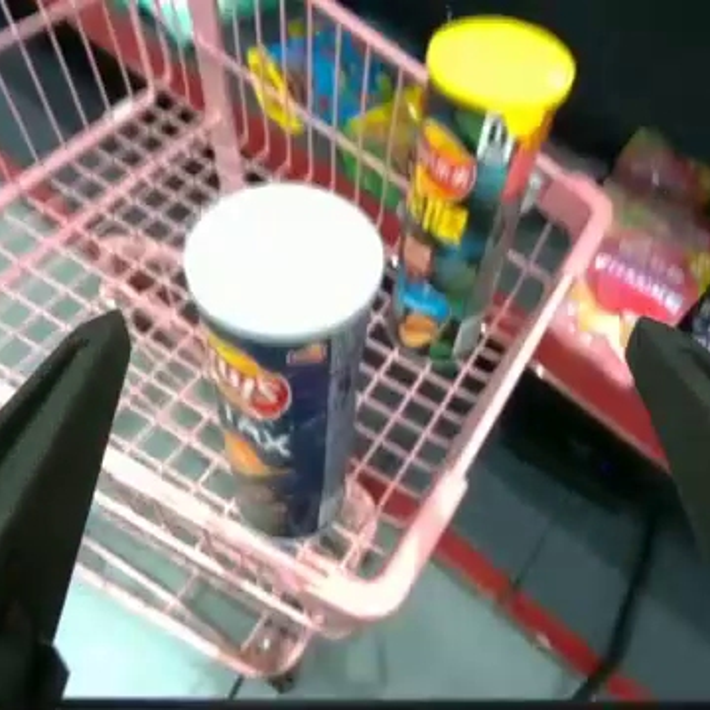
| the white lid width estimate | 0.066 m. |
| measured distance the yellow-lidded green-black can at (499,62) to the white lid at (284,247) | 0.158 m. |
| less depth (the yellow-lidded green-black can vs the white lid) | The white lid. |
